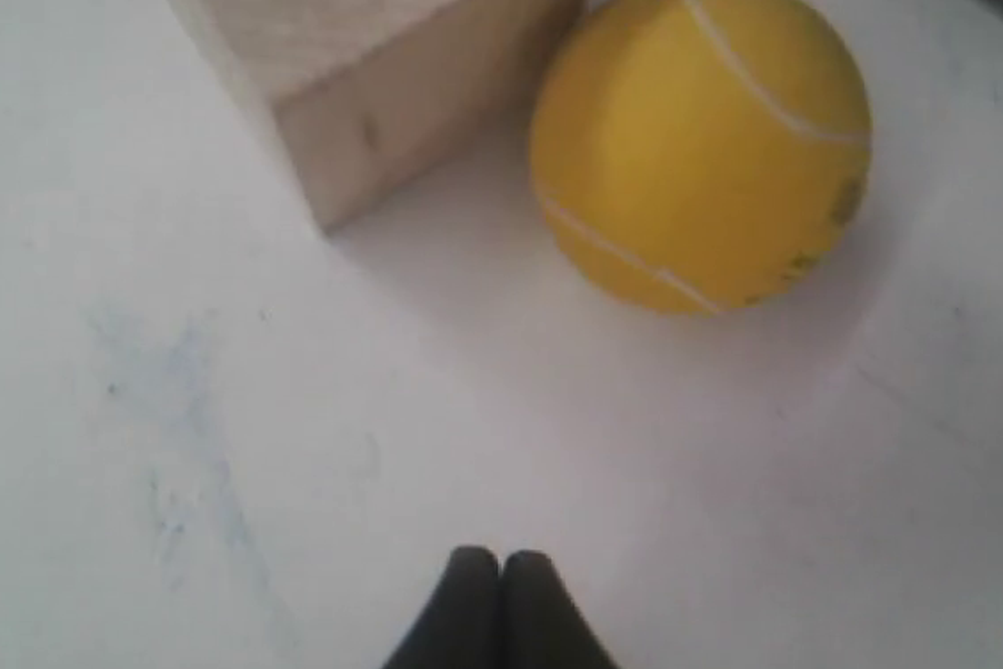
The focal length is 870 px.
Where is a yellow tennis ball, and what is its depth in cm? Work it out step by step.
Pixel: (703, 128)
Edge pixels: (532, 153), (870, 153)
Span in the image = 870 − 532 = 338 px
Real span ≈ 5.6 cm
Distance = focal length × real span ÷ span in the image = 870 × 5.6 ÷ 338 = 14.4 cm
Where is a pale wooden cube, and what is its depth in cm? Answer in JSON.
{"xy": [367, 88], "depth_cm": 13.6}
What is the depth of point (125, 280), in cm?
18.0
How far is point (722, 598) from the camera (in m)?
0.182
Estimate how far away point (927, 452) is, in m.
0.191
